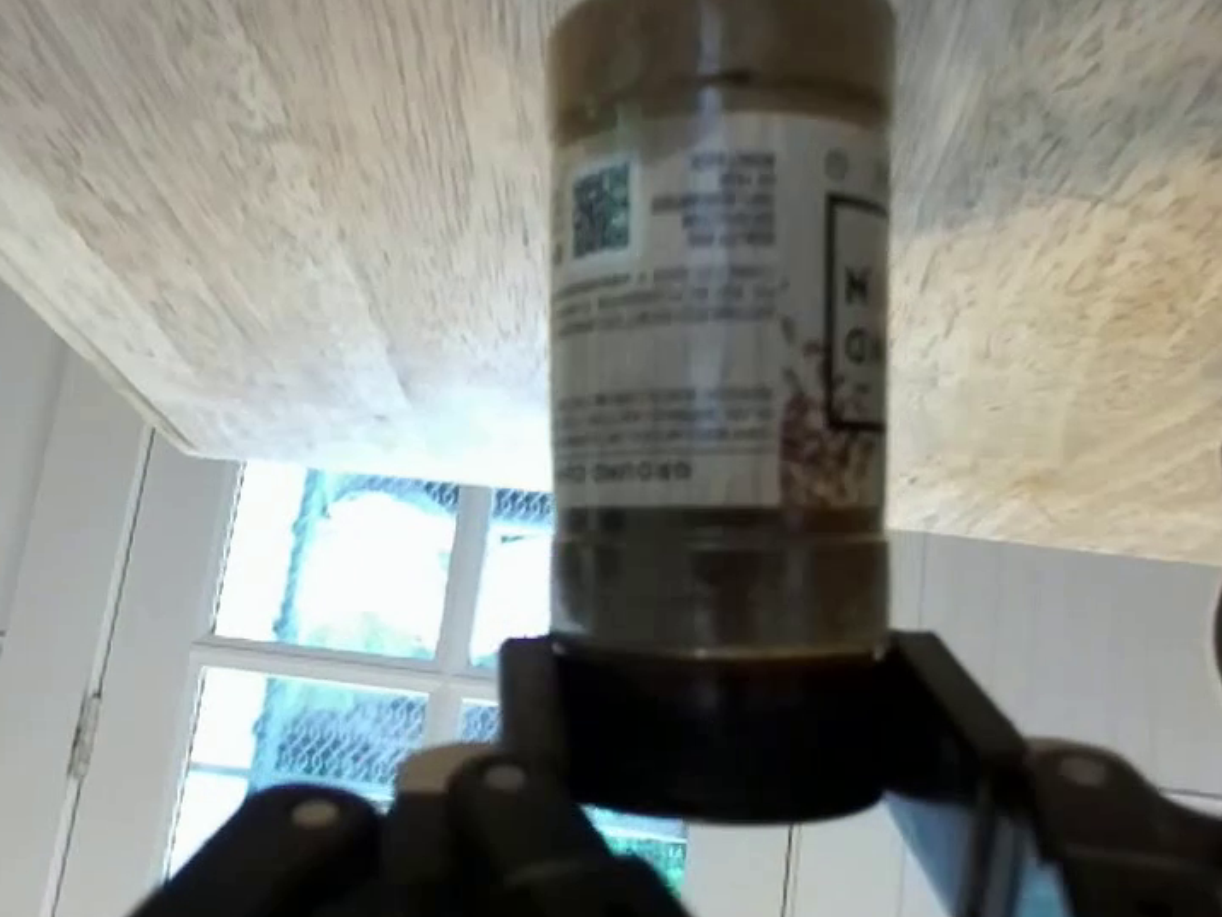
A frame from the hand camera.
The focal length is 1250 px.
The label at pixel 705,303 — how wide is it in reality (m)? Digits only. 0.041
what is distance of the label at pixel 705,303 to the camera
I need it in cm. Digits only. 14.6
